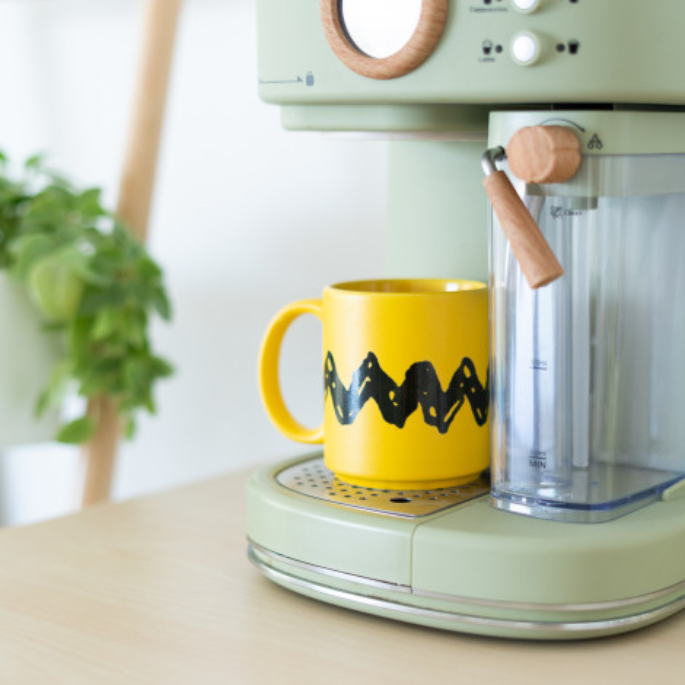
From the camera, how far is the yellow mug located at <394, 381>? I'd estimate 31.0 inches.
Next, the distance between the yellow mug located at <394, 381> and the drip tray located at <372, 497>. It's about 2.2 inches.
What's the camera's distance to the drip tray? 31.2 inches or so.
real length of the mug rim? About 3.2 inches.
